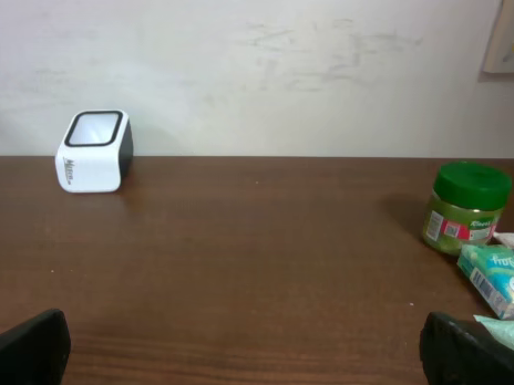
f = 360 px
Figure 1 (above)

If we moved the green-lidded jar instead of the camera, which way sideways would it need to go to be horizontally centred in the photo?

left

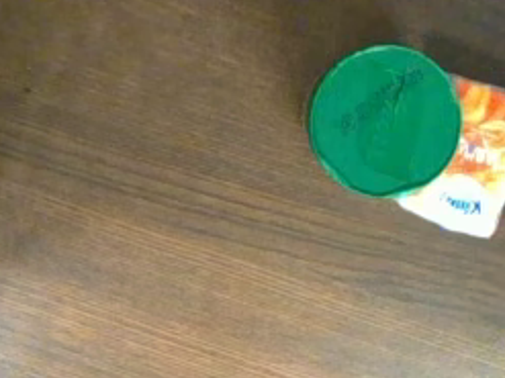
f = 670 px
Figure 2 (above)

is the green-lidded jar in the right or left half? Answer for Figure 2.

right

